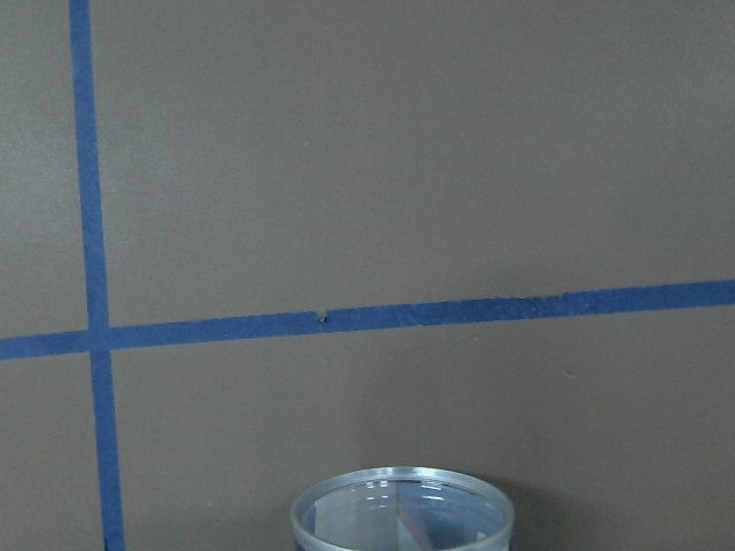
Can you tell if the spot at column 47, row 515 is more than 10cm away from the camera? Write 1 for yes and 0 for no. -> 1
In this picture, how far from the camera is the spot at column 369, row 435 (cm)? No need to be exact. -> 23cm.
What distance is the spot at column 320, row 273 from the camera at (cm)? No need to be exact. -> 23cm.
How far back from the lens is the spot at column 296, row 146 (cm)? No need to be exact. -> 23cm.
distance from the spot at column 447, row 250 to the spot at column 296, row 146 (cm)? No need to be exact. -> 8cm.
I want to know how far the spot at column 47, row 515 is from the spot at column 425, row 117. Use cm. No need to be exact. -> 25cm.
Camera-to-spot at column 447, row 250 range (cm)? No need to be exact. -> 23cm.
